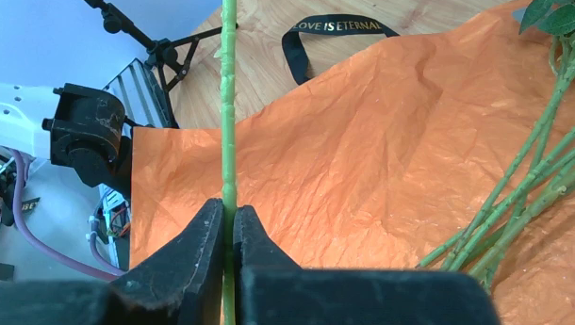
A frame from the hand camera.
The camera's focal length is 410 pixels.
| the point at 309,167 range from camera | 15.2 inches |
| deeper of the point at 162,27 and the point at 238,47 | the point at 162,27 |
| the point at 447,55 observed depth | 14.9 inches |
